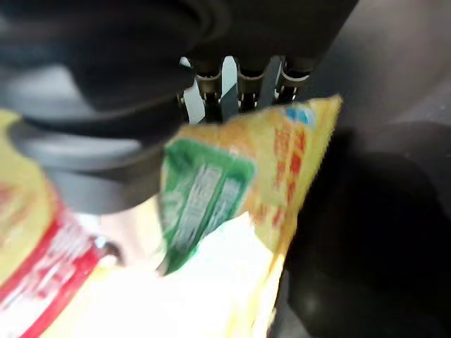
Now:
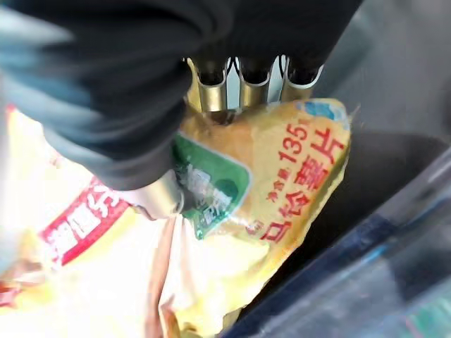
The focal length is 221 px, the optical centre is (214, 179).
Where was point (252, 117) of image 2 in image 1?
moved
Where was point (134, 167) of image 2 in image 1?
on the gripper
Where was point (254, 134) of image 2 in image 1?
moved
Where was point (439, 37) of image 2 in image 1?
out of view
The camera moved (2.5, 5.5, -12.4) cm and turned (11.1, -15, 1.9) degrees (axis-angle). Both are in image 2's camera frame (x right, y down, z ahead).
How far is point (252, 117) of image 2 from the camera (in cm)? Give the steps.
Same point in image 1: it moved, so can't triangulate
Depth: about 9.1 cm
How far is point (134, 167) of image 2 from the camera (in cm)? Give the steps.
Same point in image 1: it moves with the camera, so can't triangulate
Depth: about 6.2 cm
